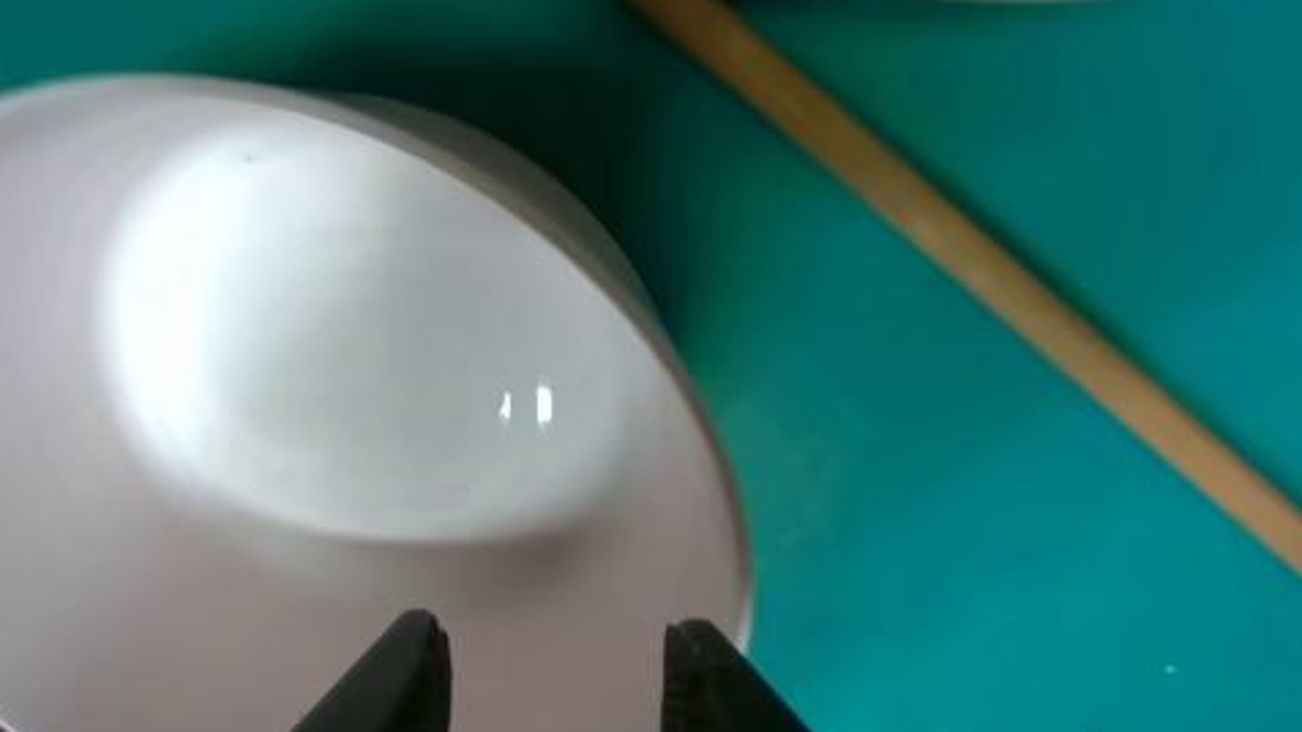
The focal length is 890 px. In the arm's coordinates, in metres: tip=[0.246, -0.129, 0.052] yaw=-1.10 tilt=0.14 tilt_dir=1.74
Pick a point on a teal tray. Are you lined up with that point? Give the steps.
Teal tray: pixel (1057, 656)
Where the gripper would land: (596, 429)
Error right in the picture ≈ 0.082 m
Error up in the picture ≈ -0.044 m
Picture right, in the arm's axes = (cos(yaw), sin(yaw)) = (cos(-1.10), sin(-1.10)) = (0.454, -0.891)
Picture up, in the arm's axes = (-sin(yaw), cos(yaw)) = (0.891, 0.454)
Move = error right × picture right + error up × picture up = 0.082 × (0.454, -0.891) + (-0.044) × (0.891, 0.454) = (-0.002, -0.093) m
New position = tip + move = (0.246, -0.129) + (-0.002, -0.093) = (0.244, -0.222) m
Length of the move = √((-0.002)² + (-0.093)²) = 0.093 m
Lined up (within 0.02 m)? 0.093 ≥ 0.02, so no
